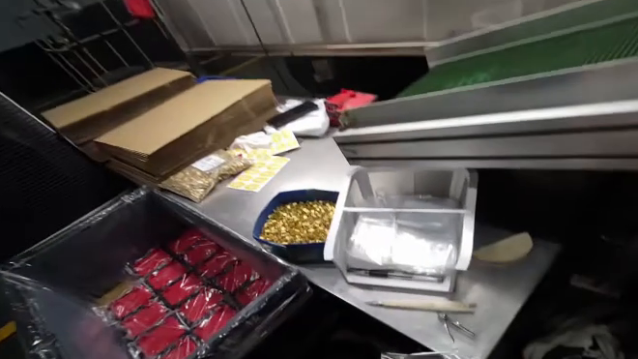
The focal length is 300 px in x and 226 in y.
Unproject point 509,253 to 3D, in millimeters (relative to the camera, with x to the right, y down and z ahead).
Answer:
(291, 148, 425)

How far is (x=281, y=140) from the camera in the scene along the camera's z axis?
0.910 meters

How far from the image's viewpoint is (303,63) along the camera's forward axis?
1.304m

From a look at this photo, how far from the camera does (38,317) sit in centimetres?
48.5

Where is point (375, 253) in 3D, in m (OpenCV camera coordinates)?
(0.092, 0.157, 0.460)

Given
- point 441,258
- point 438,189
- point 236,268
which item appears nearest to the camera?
point 441,258

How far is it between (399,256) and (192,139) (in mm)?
695

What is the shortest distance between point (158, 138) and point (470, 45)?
0.763 meters

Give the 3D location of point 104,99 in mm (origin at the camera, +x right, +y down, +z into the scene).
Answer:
(-815, -384, 1290)

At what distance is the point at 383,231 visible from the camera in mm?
492

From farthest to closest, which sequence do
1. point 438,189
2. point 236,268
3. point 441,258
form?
point 236,268, point 438,189, point 441,258

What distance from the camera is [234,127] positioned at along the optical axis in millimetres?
971

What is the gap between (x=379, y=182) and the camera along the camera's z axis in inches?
22.96

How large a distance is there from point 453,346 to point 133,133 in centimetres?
103.8

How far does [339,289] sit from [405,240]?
0.156 metres

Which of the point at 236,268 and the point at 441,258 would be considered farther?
the point at 236,268

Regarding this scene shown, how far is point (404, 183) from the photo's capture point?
0.573m

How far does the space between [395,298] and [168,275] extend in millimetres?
549

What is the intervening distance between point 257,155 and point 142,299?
563 millimetres

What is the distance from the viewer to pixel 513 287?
0.396 m

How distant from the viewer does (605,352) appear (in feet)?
1.757

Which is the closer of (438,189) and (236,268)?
(438,189)
